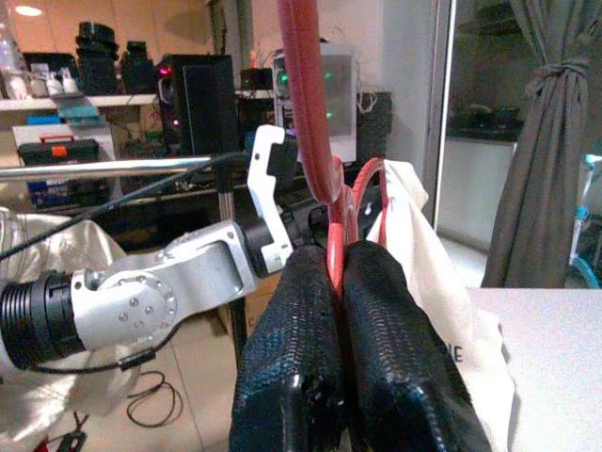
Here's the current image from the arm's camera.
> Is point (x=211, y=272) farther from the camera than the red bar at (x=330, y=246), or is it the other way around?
Point (x=211, y=272).
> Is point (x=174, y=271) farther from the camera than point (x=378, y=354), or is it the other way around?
Point (x=174, y=271).
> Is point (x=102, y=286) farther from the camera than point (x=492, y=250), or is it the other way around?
Point (x=492, y=250).
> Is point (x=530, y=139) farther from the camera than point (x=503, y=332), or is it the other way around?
Point (x=530, y=139).
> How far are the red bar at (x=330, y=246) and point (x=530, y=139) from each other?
1.294 meters.
